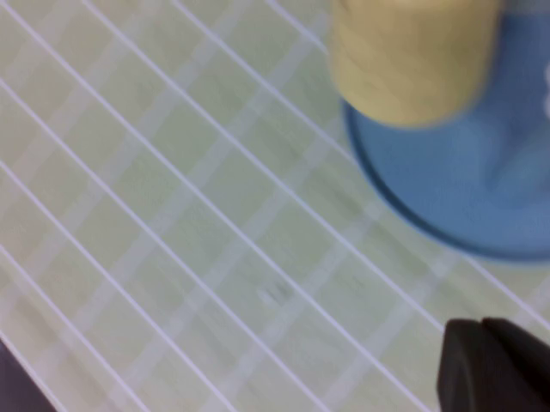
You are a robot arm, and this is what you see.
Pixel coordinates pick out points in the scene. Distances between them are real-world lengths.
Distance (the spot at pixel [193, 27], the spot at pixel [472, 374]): 31.7 cm
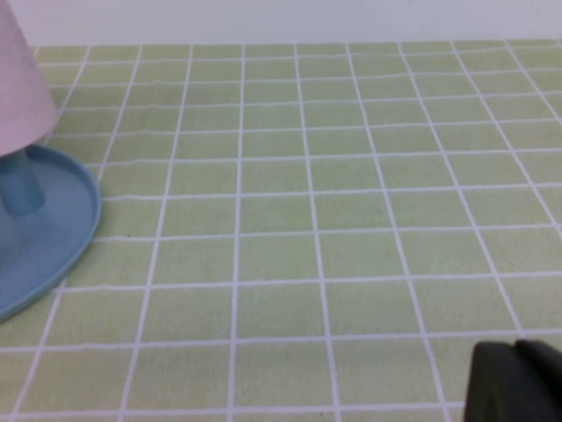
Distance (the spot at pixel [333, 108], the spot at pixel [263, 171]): 10.6 cm
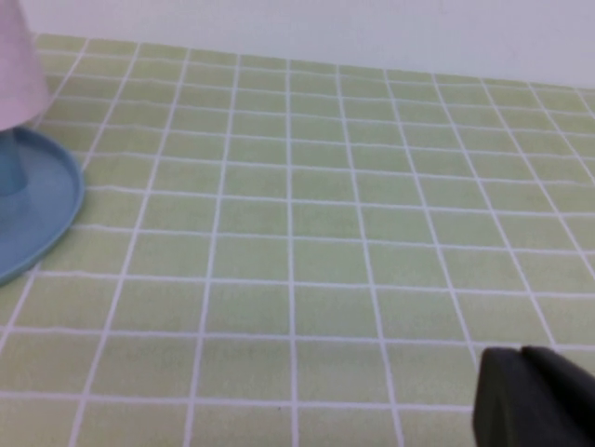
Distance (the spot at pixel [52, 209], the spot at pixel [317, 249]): 17.4 cm
